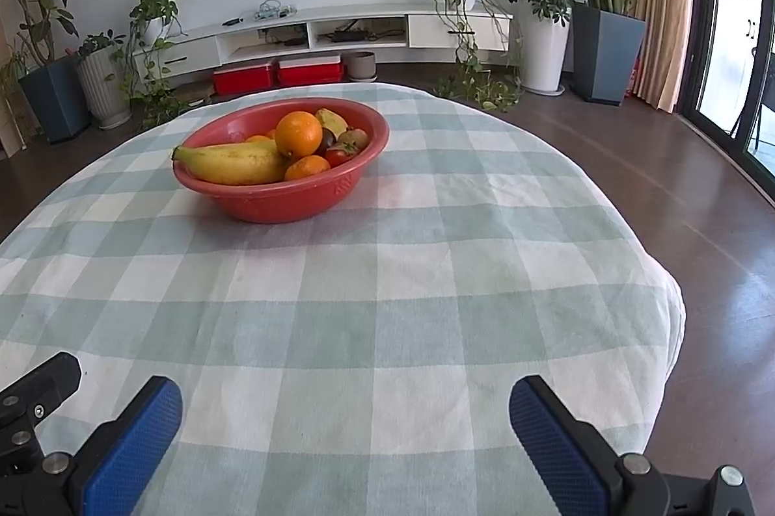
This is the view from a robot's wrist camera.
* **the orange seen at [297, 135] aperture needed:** 1.5 in
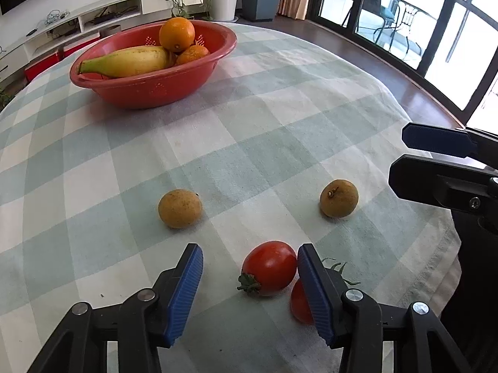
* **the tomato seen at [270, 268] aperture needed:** 1.1 in
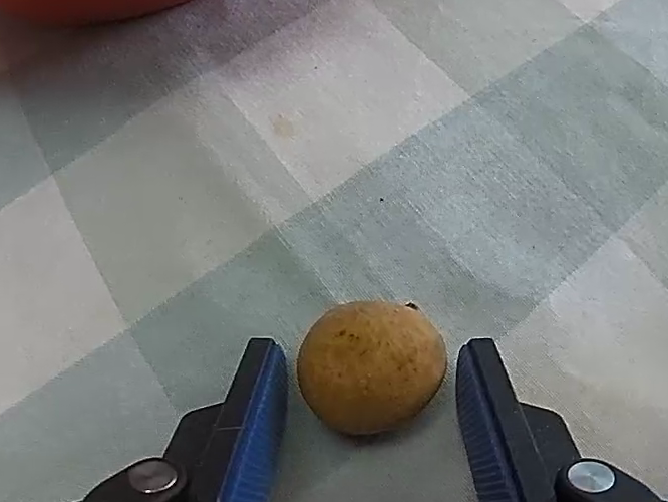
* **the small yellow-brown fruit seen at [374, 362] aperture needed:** 1.1 in
